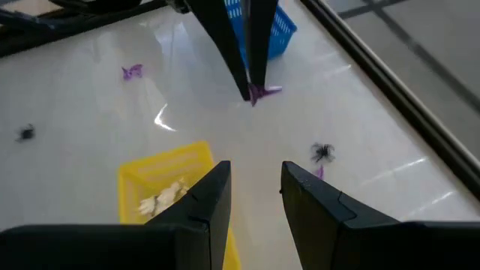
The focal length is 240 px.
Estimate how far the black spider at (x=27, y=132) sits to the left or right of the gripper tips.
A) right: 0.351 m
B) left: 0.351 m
B)
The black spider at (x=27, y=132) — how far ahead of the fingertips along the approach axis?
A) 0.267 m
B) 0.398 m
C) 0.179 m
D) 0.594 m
A)
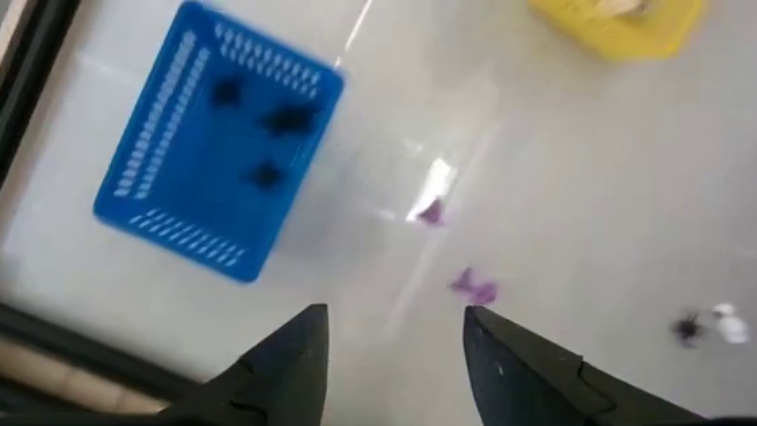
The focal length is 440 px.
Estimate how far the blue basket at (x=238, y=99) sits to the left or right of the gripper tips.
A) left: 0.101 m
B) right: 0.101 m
A)
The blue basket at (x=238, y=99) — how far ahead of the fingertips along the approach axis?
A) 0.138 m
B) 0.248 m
B)
